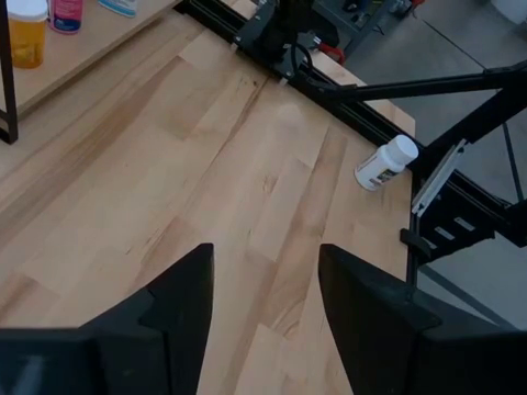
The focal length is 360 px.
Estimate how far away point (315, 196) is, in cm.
53.4
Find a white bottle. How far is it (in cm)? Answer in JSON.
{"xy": [384, 162], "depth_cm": 55.4}
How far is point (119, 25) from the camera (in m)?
0.470
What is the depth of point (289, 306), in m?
0.418
